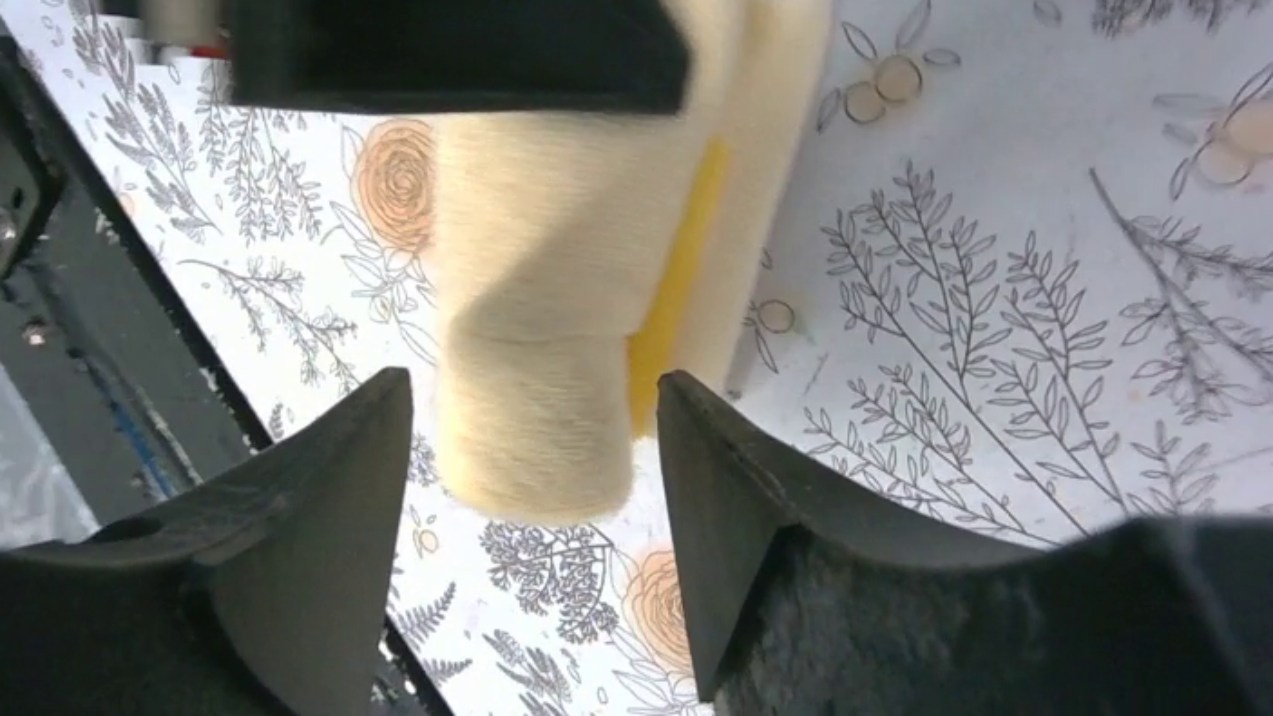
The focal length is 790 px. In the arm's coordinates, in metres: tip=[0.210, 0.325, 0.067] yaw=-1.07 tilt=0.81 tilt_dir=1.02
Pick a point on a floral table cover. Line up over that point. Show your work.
Floral table cover: pixel (1018, 352)
Spot straight below the gripper: (560, 365)
Gap right in the image ≈ 0.084 m
Gap up in the image ≈ 0.001 m
Image right, in the arm's axes = (cos(yaw), sin(yaw)) = (cos(-1.07), sin(-1.07)) = (0.480, -0.877)
Image up, in the arm's axes = (-sin(yaw), cos(yaw)) = (0.877, 0.480)
Move = gap right * image right + gap up * image up = 0.084 * (0.480, -0.877) + 0.001 * (0.877, 0.480) = (0.041, -0.073) m
Goal = tip + move = (0.210, 0.325) + (0.041, -0.073) = (0.251, 0.252) m
Length of the move = sqrt(0.041^2 + (-0.073)^2) = 0.084 m
Lined up before moving (within 0.02 m)? 0.084 >= 0.02, so no
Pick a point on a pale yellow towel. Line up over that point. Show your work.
Pale yellow towel: pixel (565, 185)
Spot straight below the gripper: (560, 365)
Gap right in the image ≈ 0.002 m
Gap up in the image ≈ 0.037 m
Image right, in the arm's axes = (cos(yaw), sin(yaw)) = (cos(-1.07), sin(-1.07)) = (0.480, -0.877)
Image up, in the arm's axes = (-sin(yaw), cos(yaw)) = (0.877, 0.480)
Move = gap right * image right + gap up * image up = 0.002 * (0.480, -0.877) + 0.037 * (0.877, 0.480) = (0.033, 0.016) m
Goal = tip + move = (0.210, 0.325) + (0.033, 0.016) = (0.243, 0.341) m
Length of the move = sqrt(0.033^2 + 0.016^2) = 0.037 m
Lined up before moving (within 0.02 m)? 0.037 >= 0.02, so no
